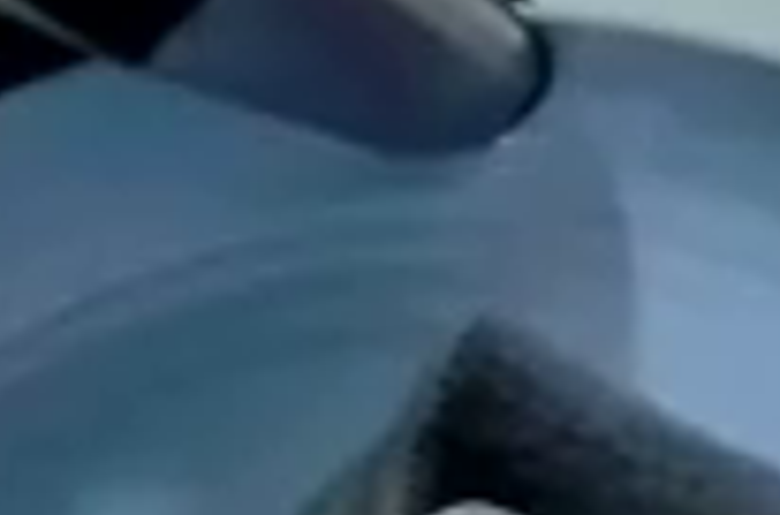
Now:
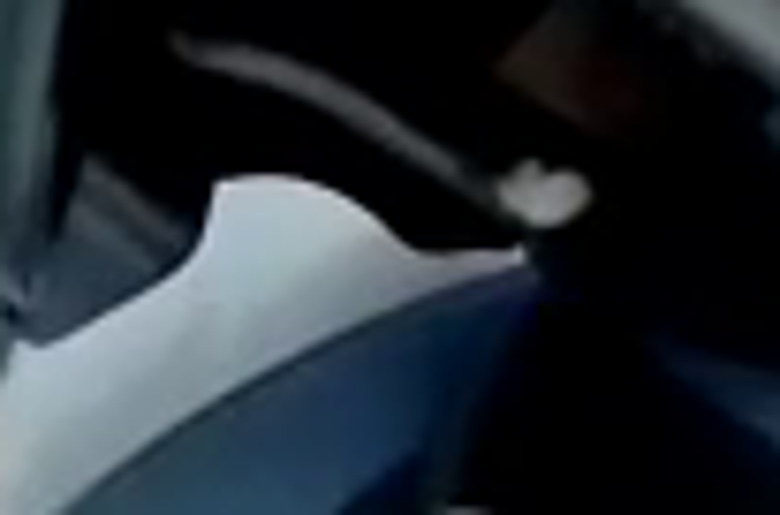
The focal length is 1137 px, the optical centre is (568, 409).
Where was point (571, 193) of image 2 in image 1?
out of view
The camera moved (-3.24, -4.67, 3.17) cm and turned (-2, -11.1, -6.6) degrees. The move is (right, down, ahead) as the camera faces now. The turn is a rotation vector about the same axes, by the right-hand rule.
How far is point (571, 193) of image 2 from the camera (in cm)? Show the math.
Same point in image 1: out of view, so can't triangulate
Depth ≈ 9.5 cm
